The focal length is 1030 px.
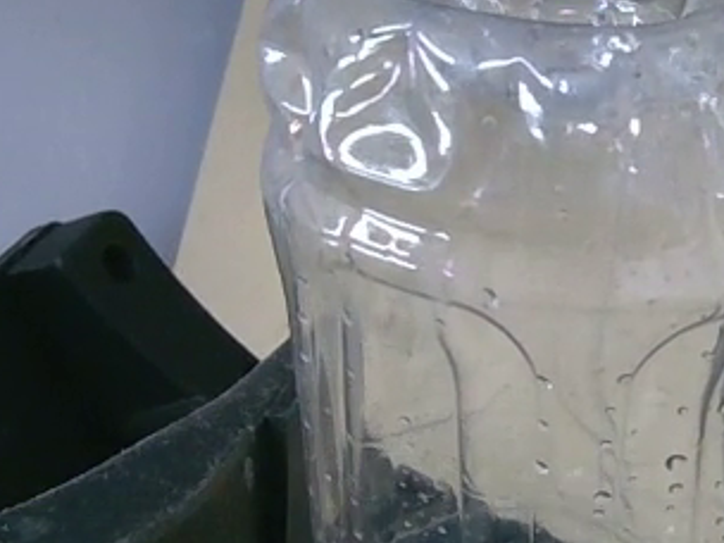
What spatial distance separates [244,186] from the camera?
2.202 ft

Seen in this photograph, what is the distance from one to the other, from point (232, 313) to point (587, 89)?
1.894 ft

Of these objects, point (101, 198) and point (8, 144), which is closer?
point (8, 144)

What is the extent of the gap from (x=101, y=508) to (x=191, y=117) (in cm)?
65.2

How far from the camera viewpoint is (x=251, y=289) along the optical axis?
662 millimetres

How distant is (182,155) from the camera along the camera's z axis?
727 millimetres

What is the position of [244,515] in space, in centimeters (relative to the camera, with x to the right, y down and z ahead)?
(-1.0, 2.1, 9.3)

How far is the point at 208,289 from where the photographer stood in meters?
0.699

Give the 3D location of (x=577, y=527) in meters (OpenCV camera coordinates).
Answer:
(0.023, 0.028, 0.110)

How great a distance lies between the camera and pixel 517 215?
0.111 m

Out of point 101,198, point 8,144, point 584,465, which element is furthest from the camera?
point 101,198

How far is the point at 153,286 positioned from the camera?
189 mm

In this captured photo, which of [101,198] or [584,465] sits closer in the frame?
[584,465]

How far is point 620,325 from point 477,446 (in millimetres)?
20

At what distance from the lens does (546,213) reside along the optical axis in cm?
11.0

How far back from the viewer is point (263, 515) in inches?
3.86

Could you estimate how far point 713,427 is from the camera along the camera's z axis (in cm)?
10.8

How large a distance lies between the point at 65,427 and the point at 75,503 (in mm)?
98

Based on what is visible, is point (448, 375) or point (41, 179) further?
point (41, 179)

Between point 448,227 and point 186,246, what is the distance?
61.8 cm

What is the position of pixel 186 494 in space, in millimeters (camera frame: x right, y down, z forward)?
(-14, 18, 88)

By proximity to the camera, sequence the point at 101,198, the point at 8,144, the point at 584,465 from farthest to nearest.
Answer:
1. the point at 101,198
2. the point at 8,144
3. the point at 584,465
